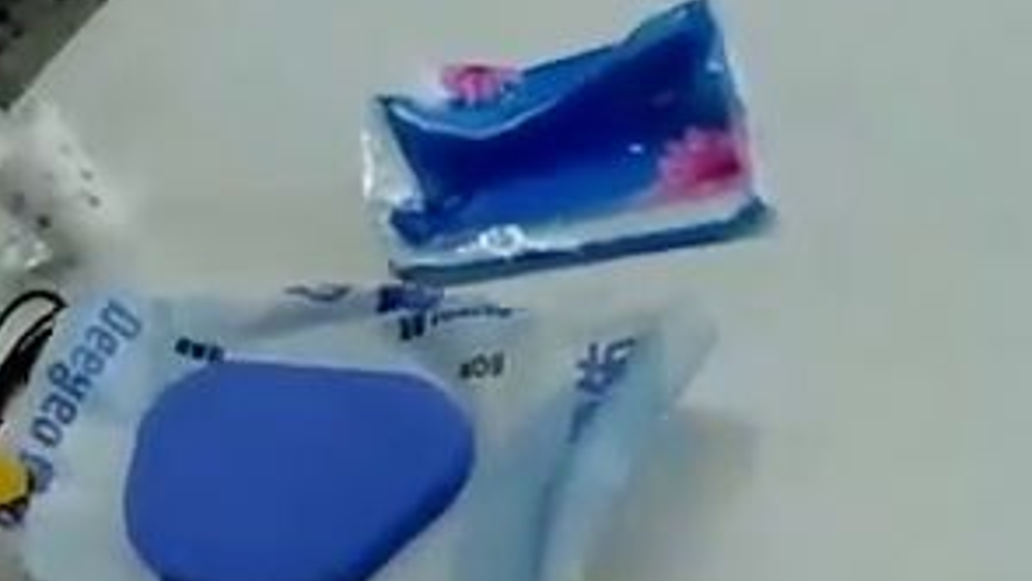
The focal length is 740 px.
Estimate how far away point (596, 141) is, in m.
0.252
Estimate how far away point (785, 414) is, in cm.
17.5
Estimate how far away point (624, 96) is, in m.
0.242
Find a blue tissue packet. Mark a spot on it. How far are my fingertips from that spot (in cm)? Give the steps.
Where the fingertips would meet: pixel (596, 565), depth ≈ 12.8 cm
Blue tissue packet: pixel (571, 155), depth ≈ 25.5 cm
Forward = object depth - fingertip depth = 25.5 - 12.8 = 12.7 cm
Right of the fingertips ≈ 0.2 cm
Down from the fingertips ≈ -9.3 cm
Distance = √(forward² + right² + down²) = √(12.7² + 0.2² + (-9.3)²) = 15.7 cm
